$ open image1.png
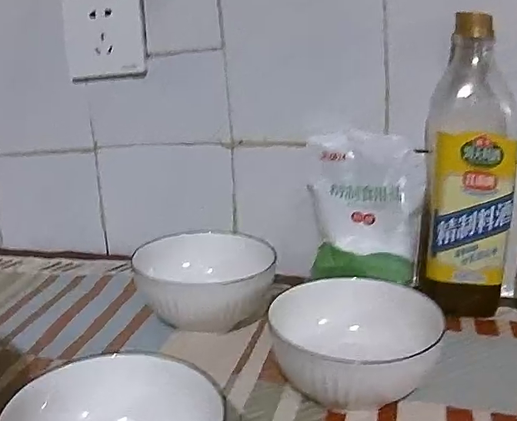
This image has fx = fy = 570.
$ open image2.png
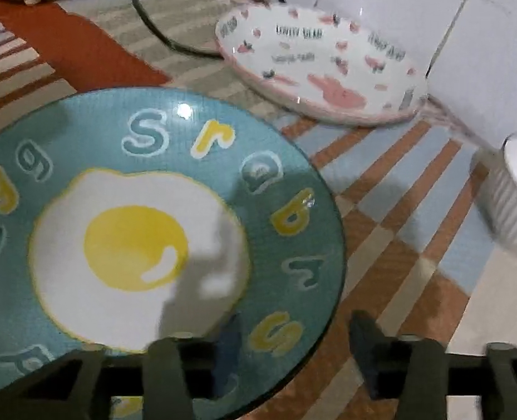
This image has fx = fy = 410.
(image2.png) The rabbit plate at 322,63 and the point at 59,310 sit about 32.6 cm from each other.
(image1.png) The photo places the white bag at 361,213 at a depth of 52.1 cm.
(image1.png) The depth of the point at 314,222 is 57.2 cm.
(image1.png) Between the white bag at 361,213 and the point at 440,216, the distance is 7.8 cm.
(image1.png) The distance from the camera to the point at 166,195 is 60.2 cm.
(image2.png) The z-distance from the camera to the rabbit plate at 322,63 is 38.6 cm.
